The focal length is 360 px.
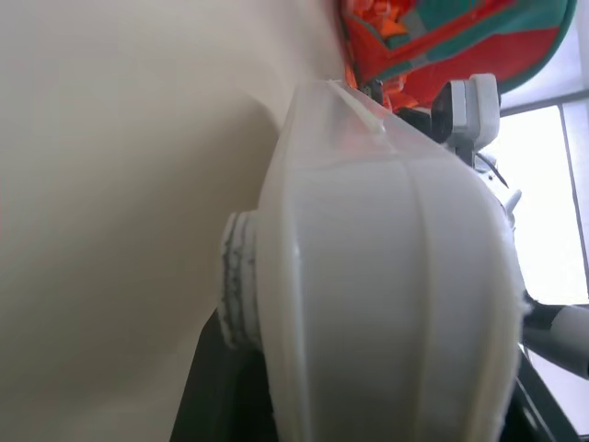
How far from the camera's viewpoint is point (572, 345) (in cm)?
35.6

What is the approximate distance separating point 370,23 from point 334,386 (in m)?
0.46

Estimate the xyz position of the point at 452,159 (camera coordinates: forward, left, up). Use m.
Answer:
(0.063, -0.027, 0.011)

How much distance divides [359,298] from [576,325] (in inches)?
16.77

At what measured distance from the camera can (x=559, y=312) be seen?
0.38m

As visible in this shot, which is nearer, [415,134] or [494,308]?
[494,308]

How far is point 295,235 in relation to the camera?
5.4 cm

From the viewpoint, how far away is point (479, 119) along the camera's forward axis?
228mm

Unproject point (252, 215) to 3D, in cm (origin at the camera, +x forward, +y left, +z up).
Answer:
(6.3, 0.7, 0.1)

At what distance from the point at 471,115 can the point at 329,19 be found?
0.848ft

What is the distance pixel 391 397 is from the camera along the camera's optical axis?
0.173 feet

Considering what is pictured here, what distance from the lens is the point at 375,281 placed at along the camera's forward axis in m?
0.05

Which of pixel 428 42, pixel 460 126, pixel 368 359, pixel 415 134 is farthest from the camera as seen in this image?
pixel 428 42

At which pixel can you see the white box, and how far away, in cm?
(386, 259), 5.3 cm

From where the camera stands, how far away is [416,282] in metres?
0.05

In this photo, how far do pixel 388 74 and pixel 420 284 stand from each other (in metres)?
0.44

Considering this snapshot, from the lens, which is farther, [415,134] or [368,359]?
[415,134]

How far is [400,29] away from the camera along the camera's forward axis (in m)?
0.41
